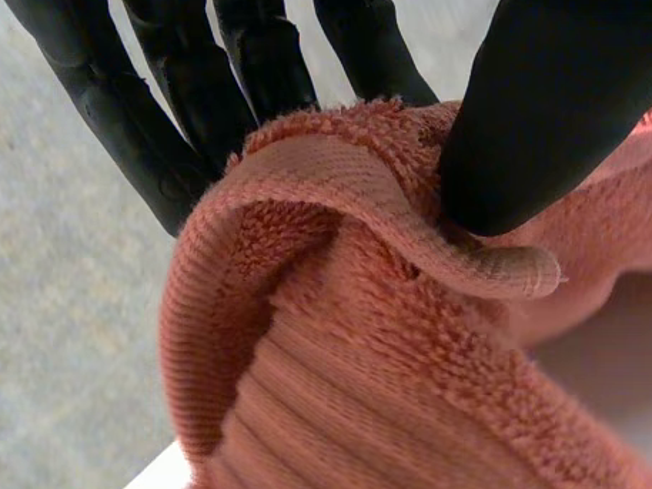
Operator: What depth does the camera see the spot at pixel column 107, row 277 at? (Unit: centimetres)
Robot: 63.4 cm
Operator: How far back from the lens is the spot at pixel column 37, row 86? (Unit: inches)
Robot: 23.1 in
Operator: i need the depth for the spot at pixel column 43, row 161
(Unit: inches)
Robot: 23.5 in
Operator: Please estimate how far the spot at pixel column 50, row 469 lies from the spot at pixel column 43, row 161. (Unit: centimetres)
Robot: 34.3 cm
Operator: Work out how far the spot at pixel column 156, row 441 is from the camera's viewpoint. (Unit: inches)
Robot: 26.5 in
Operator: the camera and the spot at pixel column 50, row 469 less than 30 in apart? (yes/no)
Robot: yes
